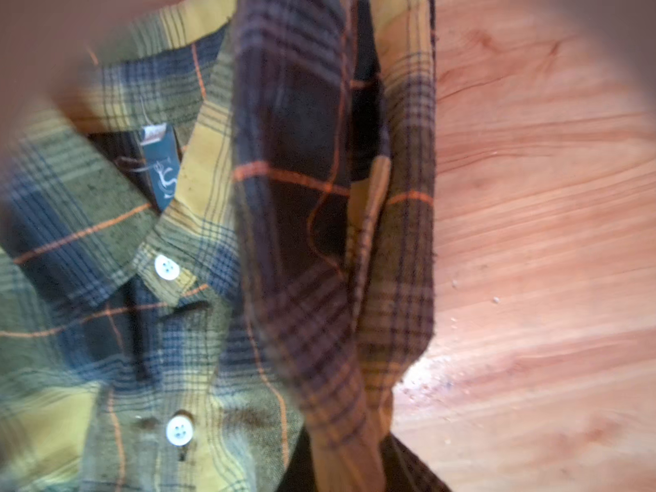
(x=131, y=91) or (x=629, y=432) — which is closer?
(x=131, y=91)

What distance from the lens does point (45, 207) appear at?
140 mm

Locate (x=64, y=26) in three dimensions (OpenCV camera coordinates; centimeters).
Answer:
(-13.5, -10.5, 14.9)

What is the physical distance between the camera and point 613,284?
16.0 centimetres

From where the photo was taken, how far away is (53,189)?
0.140 m

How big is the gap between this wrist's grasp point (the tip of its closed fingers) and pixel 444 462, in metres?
0.139

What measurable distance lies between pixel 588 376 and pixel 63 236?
30.8 centimetres

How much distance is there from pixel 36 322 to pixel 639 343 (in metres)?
0.345

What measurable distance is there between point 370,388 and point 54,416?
188 millimetres

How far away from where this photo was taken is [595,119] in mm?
149

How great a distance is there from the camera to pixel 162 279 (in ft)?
0.485

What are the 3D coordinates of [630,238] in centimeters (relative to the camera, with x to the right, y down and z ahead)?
(18.5, -0.5, 15.6)

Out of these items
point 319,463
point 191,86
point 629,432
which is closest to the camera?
point 319,463

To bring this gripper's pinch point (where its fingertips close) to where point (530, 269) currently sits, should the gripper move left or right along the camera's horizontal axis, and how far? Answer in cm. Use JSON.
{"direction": "right", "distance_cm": 11.8}

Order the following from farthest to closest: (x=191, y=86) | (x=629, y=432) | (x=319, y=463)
(x=629, y=432)
(x=191, y=86)
(x=319, y=463)

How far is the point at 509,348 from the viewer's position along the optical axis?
16.8 centimetres

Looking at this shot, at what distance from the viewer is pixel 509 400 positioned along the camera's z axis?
17.3 cm

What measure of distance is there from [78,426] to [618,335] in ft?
1.072

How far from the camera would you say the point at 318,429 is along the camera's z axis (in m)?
0.065

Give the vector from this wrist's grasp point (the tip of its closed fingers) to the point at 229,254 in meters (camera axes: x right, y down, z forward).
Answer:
(-0.056, -0.045, 0.049)

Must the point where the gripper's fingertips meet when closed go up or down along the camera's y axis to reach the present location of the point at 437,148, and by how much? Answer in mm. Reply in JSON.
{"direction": "up", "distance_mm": 102}

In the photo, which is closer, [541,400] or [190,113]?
[190,113]

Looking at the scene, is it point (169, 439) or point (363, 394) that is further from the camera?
point (169, 439)

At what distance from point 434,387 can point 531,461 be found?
84 millimetres

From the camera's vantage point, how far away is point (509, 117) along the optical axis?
0.497 feet

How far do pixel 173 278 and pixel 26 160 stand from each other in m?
0.083

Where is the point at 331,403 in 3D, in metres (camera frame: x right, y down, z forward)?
(0.001, 0.035, 0.067)
